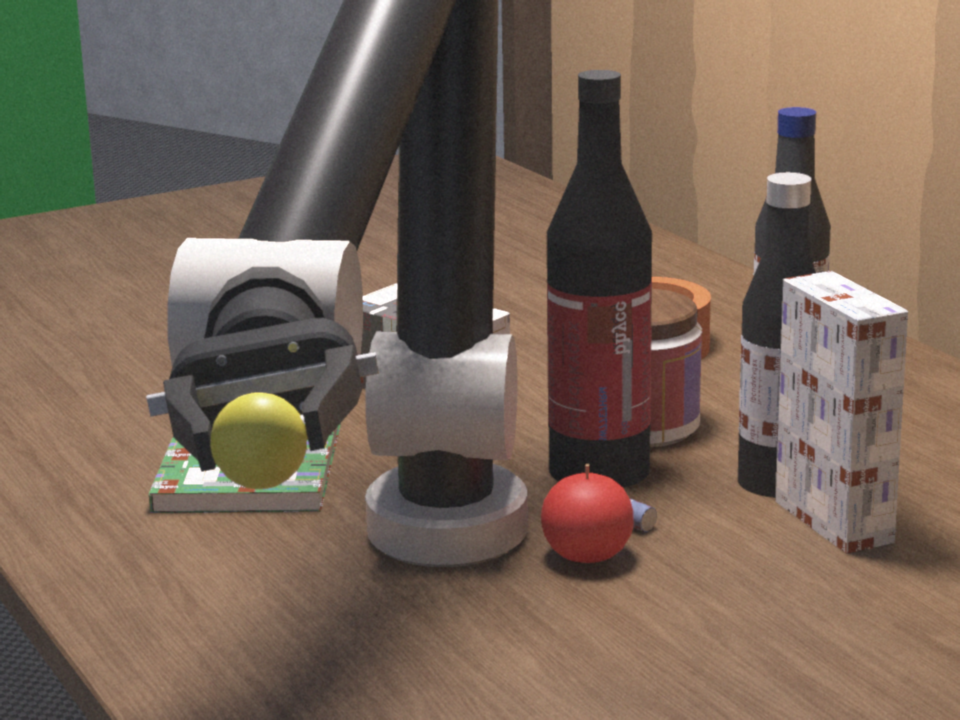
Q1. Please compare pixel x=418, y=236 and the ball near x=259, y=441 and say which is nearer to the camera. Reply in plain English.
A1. It's the ball near x=259, y=441.

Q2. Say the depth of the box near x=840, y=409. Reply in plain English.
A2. Roughly 1.34m.

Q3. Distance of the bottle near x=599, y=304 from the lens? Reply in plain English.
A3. Maybe 1.41m.

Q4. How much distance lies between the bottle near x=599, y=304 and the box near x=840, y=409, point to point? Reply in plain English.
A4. Approximately 0.19m.

